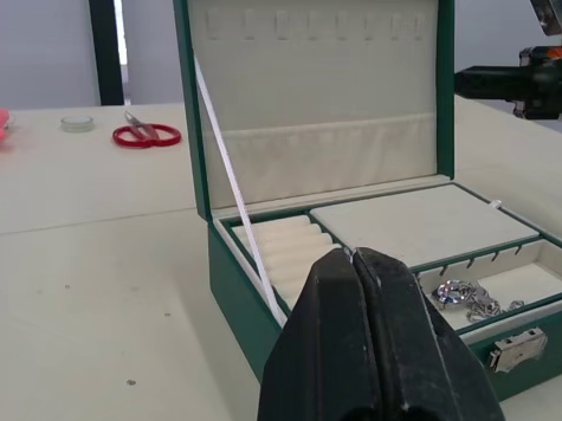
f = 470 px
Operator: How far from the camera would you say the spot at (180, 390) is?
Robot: Looks like 0.269 meters.
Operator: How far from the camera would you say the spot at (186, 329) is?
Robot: Looks like 0.313 meters.
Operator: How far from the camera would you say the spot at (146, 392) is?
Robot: Looks like 0.268 meters.
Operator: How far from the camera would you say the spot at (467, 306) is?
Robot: Looks like 0.284 meters.
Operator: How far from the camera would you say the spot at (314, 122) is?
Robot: Looks like 0.360 meters.
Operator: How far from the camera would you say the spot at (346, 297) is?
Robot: Looks like 0.073 meters.
